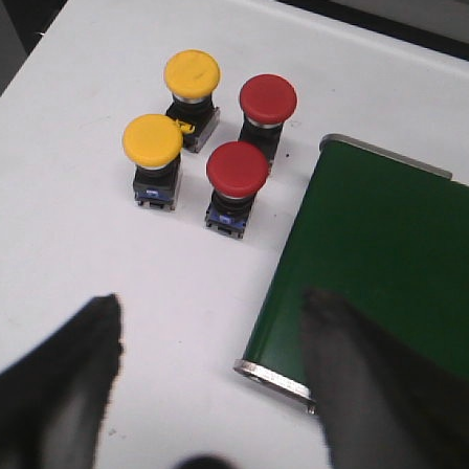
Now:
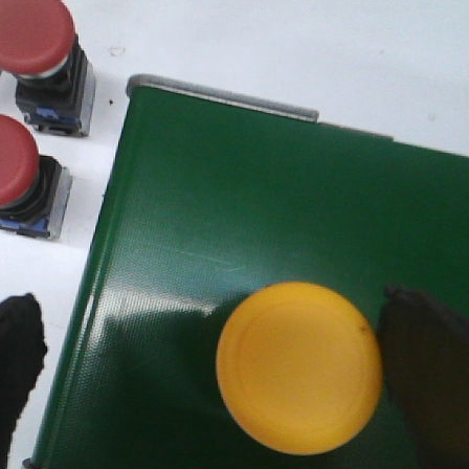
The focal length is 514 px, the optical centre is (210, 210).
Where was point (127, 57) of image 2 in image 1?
[302, 128]
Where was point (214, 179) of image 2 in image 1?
[376, 204]
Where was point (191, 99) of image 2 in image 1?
[366, 153]
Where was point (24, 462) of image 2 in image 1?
[238, 356]
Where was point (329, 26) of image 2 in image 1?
[449, 128]
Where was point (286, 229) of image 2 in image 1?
[423, 243]
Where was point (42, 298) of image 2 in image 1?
[226, 277]
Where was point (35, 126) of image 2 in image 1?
hidden
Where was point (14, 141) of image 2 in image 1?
[255, 160]
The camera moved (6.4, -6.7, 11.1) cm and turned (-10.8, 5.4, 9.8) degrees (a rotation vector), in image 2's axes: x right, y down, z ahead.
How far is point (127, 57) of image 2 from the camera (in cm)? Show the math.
Same point in image 1: (302, 128)
Lens distortion: small
Corrected for the turn = (302, 128) rotated by (10.8, -5.4, -9.8) degrees = (232, 15)
Shift in x = 232 - 127 = 105 px
Pixels from centre = 232 - 210 = 22 px
Depth = (focal length * move right - pixels from centre * move ahead) / shift = (514 * 6.4 - 22 * 11.1) / 105 = (3289.6 - 244.2) / 105 = 3045.4 / 105 = 29.0 cm
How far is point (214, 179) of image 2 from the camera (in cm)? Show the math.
Same point in image 1: (376, 204)
Lens distortion: small
Corrected for the turn = (376, 204) rotated by (10.8, -5.4, -9.8) degrees = (316, 83)
Shift in x = 316 - 214 = 102 px
Pixels from centre = 316 - 210 = 106 px
Depth = (focal length * move right - pixels from centre * move ahead) / shift = (514 * 6.4 - 106 * 11.1) / 102 = (3289.6 - 1176.6) / 102 = 2113 / 102 = 20.7 cm
